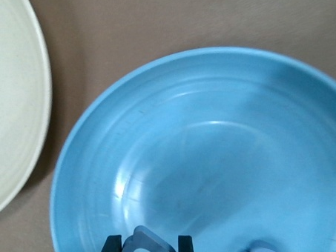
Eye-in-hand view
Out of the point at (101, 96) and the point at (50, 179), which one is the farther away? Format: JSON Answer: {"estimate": "point at (50, 179)"}
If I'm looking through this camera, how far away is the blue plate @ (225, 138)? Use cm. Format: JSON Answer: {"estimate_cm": 17.7}
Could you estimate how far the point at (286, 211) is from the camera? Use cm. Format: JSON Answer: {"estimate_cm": 17.6}
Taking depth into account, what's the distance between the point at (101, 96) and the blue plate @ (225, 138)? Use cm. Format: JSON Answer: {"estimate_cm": 7.8}
